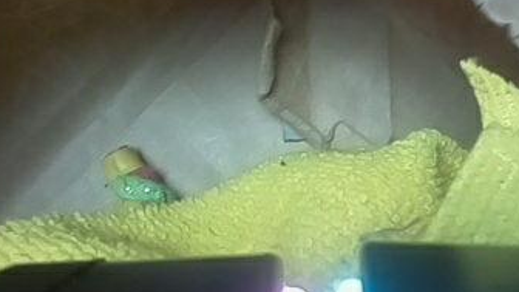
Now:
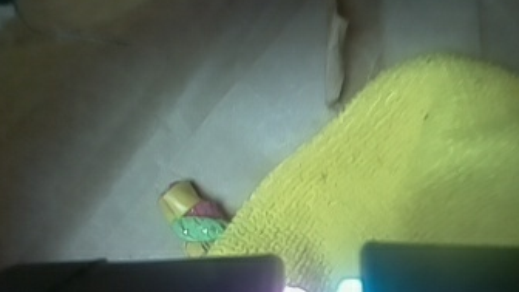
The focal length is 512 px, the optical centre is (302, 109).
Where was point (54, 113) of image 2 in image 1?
out of view
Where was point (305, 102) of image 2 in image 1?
[236, 102]
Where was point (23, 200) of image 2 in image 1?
out of view
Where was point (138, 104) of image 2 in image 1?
[78, 94]
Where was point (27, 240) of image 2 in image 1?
out of view
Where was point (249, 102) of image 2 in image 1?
[185, 99]
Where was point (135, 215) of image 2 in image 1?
[61, 201]
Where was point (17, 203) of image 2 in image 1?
out of view
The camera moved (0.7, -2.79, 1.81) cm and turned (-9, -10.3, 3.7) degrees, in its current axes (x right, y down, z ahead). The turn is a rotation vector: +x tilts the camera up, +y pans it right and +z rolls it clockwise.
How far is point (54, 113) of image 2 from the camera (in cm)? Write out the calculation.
Match in image 1: out of view, so can't triangulate
Depth ≈ 15.8 cm
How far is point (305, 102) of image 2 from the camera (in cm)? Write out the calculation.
Match in image 1: (236, 102)
Lens distortion: small
Corrected for the turn = (236, 102) rotated by (9, 10.3, -3.7) degrees = (325, 22)
Shift in y = 22 − 102 = -80 px
Pixels from centre = 22 − 109 = -87 px
Depth = (focal length × move down − pixels from centre × move ahead) / shift = (512 × (-2.79) − (-87) × 1.81) / (-80) = (-1428.48 − (-157.47)) / (-80) = -1271.01 / (-80) = 15.9 cm
